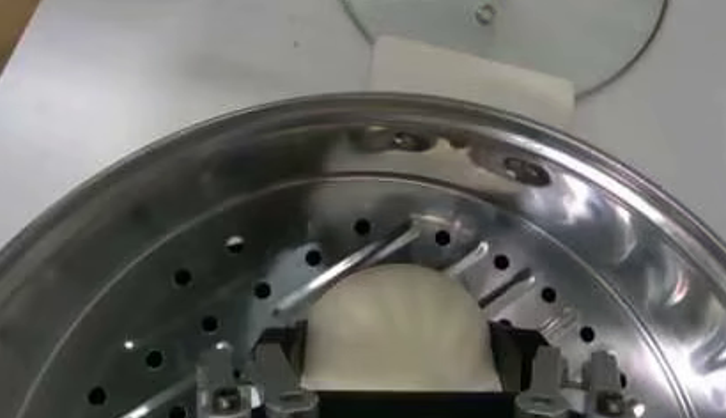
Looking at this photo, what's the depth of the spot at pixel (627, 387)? 9.5 inches
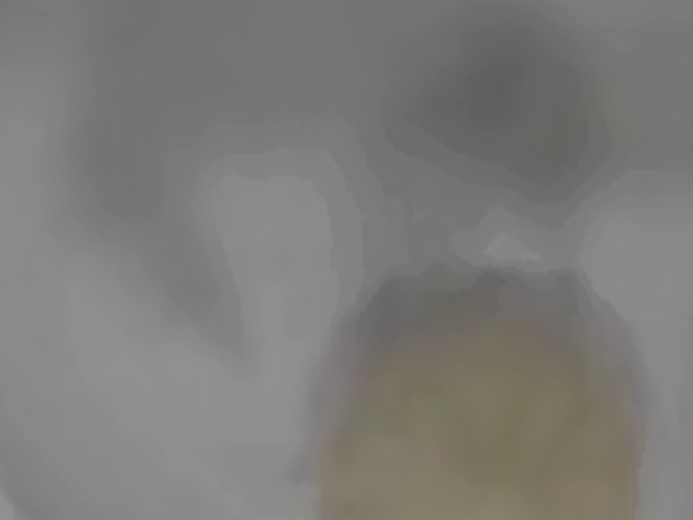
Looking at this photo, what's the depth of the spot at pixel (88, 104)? 10.7 inches
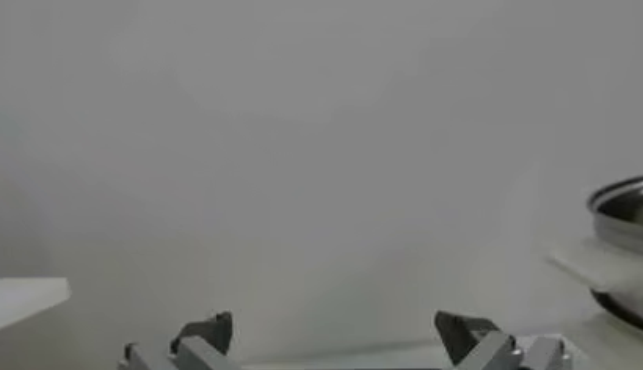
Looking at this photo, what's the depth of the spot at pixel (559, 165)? 26.8 inches
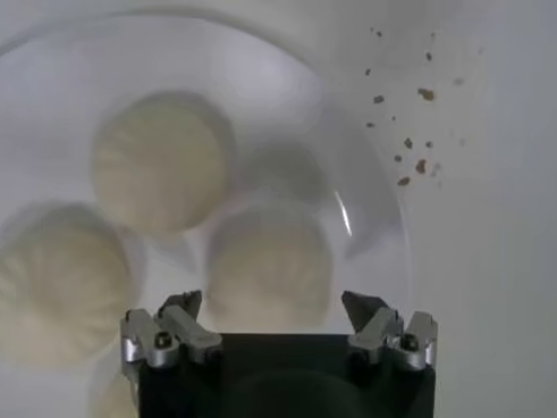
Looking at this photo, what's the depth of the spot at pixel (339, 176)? 10.4 inches
